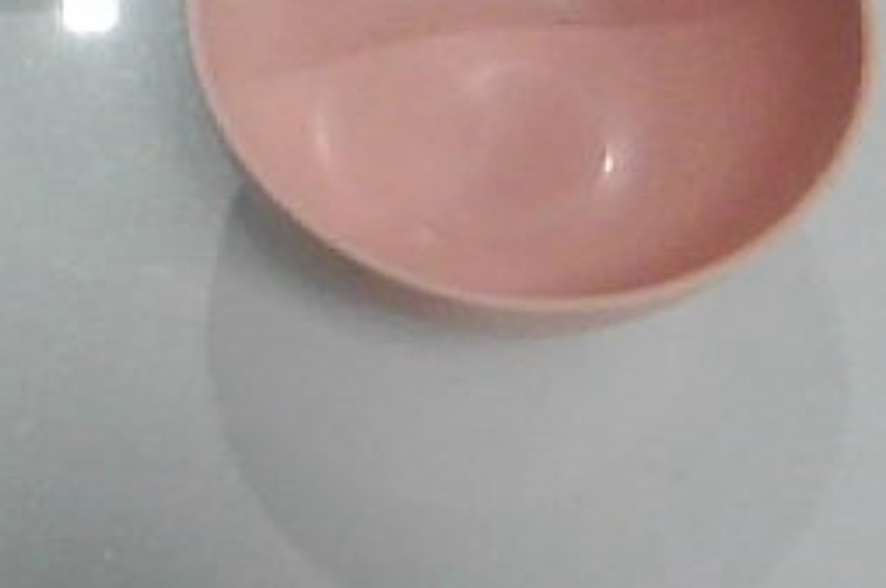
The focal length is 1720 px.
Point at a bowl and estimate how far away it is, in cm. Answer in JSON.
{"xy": [534, 8], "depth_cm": 38.4}
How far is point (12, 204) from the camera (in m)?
0.385
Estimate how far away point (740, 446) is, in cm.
36.3
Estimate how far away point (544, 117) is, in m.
0.376
